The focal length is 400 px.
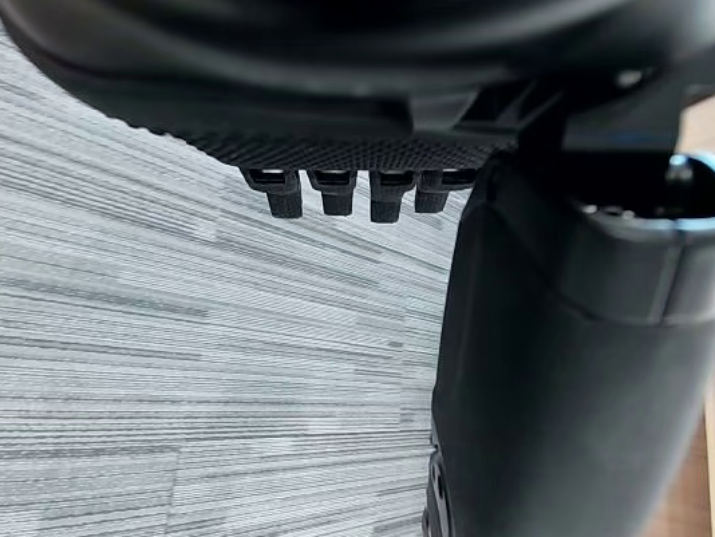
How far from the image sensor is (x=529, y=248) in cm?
4.9

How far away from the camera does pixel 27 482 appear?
0.512 metres

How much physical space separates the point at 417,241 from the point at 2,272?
82.7 cm

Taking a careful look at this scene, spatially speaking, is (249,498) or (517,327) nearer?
(517,327)

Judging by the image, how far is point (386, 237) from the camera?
3.290 ft

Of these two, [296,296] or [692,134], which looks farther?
[692,134]

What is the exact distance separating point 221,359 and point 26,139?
1.372 feet

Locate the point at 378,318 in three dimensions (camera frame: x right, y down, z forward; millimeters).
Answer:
(50, 117, 948)

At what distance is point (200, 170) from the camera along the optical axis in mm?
718

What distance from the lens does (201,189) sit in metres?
0.715

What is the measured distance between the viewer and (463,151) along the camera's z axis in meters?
0.070

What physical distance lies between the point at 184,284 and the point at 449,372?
683 millimetres

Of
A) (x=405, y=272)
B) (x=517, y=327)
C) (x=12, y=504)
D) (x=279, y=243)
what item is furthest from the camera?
(x=405, y=272)

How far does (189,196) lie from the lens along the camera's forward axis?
698 millimetres

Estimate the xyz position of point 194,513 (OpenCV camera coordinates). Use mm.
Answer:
(-260, 393, 639)

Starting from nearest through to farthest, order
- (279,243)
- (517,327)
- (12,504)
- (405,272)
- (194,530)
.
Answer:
(517,327)
(12,504)
(194,530)
(279,243)
(405,272)

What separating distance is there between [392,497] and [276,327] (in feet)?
1.612

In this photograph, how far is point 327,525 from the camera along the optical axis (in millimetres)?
788

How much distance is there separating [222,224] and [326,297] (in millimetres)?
258

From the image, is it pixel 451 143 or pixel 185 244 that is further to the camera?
pixel 185 244

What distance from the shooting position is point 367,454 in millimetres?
873

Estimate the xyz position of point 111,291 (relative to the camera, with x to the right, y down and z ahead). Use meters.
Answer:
(-0.363, 0.034, 0.605)

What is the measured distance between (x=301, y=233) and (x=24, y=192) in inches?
17.24
